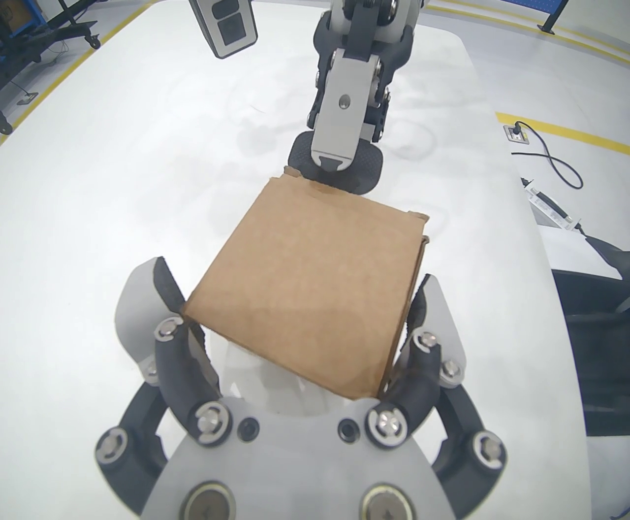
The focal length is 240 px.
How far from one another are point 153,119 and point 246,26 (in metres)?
0.17

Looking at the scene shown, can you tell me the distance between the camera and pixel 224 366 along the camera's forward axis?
0.16 metres

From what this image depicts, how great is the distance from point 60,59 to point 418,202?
8.857 feet

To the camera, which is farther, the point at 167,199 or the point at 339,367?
the point at 167,199

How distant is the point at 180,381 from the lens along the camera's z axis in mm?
65

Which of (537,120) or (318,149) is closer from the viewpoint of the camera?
(318,149)

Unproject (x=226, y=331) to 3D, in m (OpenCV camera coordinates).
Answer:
(-0.028, 0.025, 0.089)

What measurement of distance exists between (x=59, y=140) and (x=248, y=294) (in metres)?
0.33

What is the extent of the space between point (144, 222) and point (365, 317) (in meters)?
0.20

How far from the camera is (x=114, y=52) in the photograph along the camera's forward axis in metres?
0.32

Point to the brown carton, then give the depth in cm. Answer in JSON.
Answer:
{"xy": [309, 275], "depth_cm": 9.9}

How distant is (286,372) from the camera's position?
0.16m

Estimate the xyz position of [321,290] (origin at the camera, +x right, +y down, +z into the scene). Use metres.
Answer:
(0.009, 0.011, 0.096)

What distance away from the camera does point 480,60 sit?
1468 millimetres

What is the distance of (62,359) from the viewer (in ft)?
0.50

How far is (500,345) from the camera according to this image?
0.17 m

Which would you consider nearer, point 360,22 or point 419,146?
point 360,22

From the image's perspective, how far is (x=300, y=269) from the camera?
0.327ft
